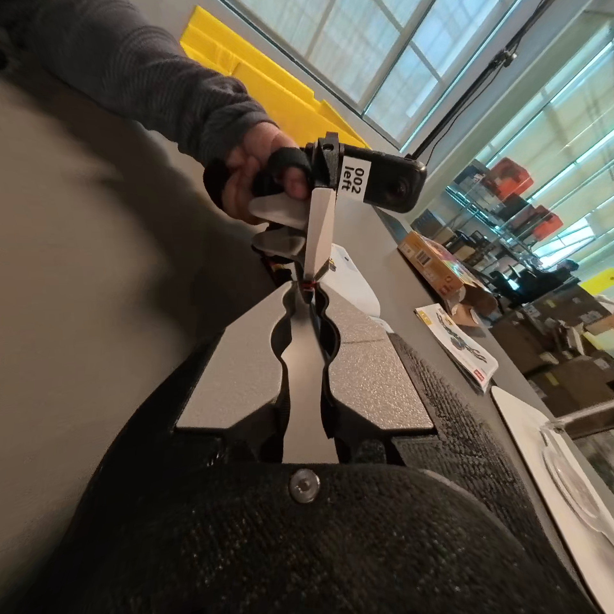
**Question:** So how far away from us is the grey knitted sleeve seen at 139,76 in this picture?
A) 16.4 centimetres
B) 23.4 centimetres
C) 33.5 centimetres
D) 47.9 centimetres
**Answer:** B

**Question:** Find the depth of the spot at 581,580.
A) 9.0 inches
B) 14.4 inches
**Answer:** A

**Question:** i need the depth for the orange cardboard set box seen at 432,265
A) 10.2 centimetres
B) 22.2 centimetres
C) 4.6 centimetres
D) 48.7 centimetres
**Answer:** D

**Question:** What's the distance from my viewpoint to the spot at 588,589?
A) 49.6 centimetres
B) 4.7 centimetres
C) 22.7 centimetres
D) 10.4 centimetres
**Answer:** C

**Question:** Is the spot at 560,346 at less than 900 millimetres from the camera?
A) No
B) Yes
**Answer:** A

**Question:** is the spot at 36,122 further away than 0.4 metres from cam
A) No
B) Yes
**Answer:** A

